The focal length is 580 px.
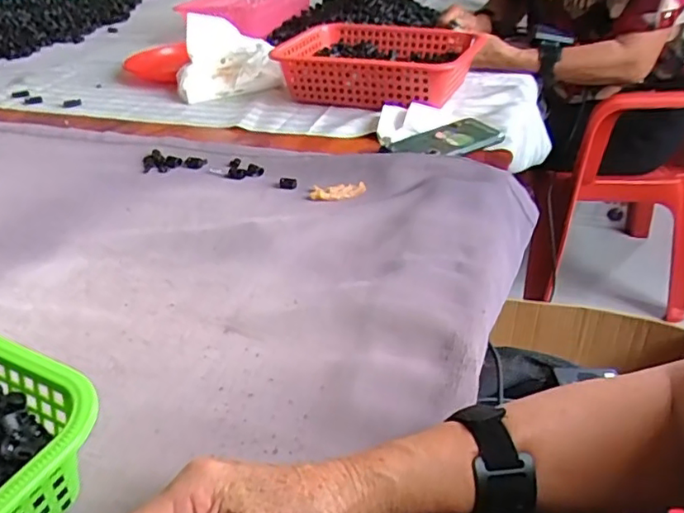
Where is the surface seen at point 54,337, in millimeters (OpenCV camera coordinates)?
(-243, 68, 485)

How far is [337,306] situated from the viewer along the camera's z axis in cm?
49.1

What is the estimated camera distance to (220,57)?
3.243ft

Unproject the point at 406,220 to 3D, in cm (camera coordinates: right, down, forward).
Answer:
(6.7, -3.7, 60.8)

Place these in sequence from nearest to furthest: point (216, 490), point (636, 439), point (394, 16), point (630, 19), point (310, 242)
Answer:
point (216, 490), point (636, 439), point (310, 242), point (630, 19), point (394, 16)

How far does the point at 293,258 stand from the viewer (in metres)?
0.555

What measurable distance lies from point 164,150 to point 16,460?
1.755ft

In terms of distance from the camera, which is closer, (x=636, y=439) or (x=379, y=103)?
(x=636, y=439)

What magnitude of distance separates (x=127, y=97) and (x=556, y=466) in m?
0.950

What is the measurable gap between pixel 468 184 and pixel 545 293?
0.725 meters

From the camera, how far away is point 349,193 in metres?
0.669

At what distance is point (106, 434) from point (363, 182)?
1.291 ft

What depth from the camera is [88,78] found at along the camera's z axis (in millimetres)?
1120

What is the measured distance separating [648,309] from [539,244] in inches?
17.86

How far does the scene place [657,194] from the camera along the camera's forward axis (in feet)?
3.884

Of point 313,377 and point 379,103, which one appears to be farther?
point 379,103

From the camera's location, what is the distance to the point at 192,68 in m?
0.985

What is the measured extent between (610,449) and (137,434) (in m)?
0.303

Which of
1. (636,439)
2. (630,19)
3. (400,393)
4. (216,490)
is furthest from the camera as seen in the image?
(630,19)

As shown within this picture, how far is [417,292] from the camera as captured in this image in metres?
0.500

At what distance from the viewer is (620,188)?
1.178m

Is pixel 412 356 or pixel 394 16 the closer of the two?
pixel 412 356

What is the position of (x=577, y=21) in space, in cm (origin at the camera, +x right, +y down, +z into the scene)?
(44.7, -44.6, 109.5)
